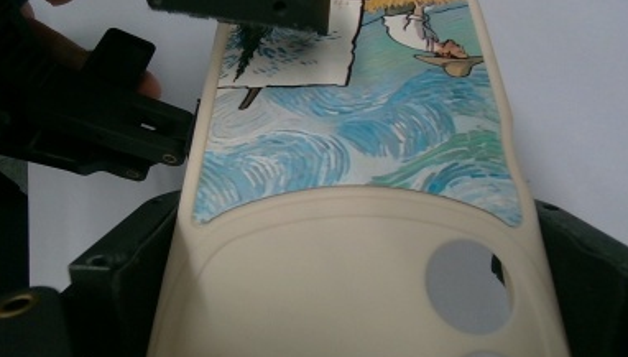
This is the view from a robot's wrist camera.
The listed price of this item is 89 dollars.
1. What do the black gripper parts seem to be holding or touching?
A cream case-like object with a painted picture
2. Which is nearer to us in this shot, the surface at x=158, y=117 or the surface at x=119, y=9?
surface at x=158, y=117
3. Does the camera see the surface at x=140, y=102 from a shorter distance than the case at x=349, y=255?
Nope.
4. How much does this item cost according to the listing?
The item costs 89 dollars.
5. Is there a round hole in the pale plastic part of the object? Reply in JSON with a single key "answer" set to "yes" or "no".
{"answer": "yes"}
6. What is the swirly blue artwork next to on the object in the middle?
The swirly blue artwork is next to a plain cream-coloured section.
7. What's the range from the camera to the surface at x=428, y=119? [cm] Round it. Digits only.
8
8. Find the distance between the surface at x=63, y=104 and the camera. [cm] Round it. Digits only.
12
